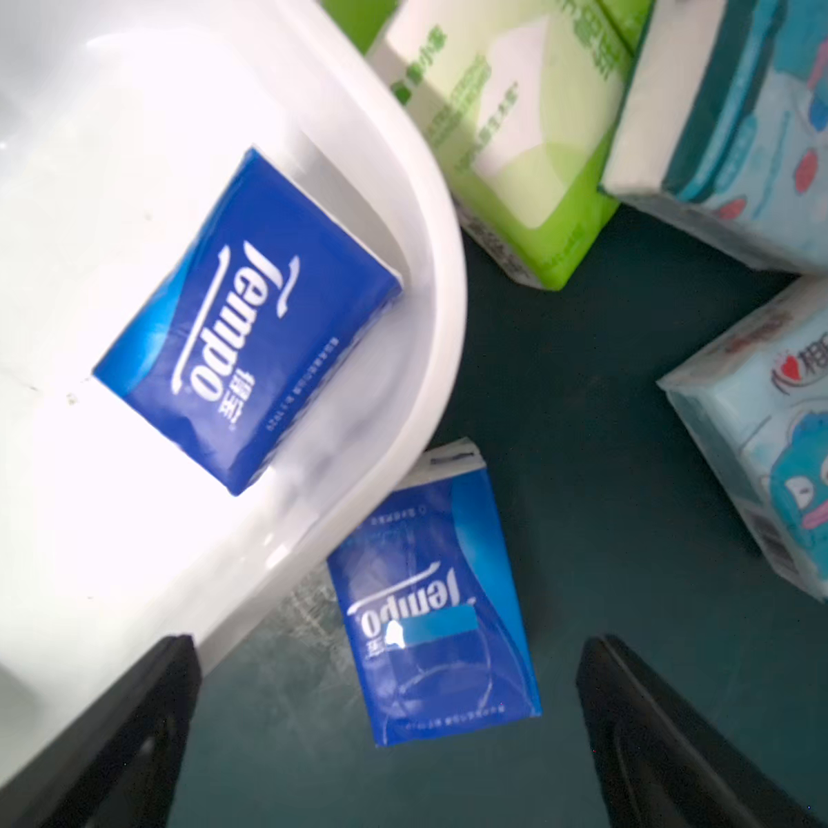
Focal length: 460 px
Q: how far are the fingertips from the green pack at pixel x=504, y=76? Use a full sentence.
Answer:
The green pack at pixel x=504, y=76 sits 12.2 centimetres from the gripper's fingertips.
The dark blue pack at pixel x=251, y=320: how far in front of the fingers, along the direction the hand points? Use a full sentence.
Answer:
Counting only the direction the gripper points, the dark blue pack at pixel x=251, y=320 is ahead of the jaw tips by 4.2 centimetres.
The teal pack at pixel x=813, y=67 closer than 30 centimetres to the fingertips? Reply YES or NO.
Answer:
YES.
If we only count the gripper's forward direction, how far is the light blue pack at pixel x=803, y=401 from the fingertips? Use a full sentence.
Answer:
The approach depth from the fingertips to the light blue pack at pixel x=803, y=401 is about 4.9 centimetres.
Does the light blue pack at pixel x=803, y=401 lie on the left-hand or right-hand side of the gripper? Use a full sentence.
Answer:
From the hand's current position, the light blue pack at pixel x=803, y=401 is to the right.
In the camera's picture, would you move the gripper up or down to point at the light blue pack at pixel x=803, y=401? Use a full sentence.
Answer:
In the camera picture, the vertical way to aim at the light blue pack at pixel x=803, y=401 is up.
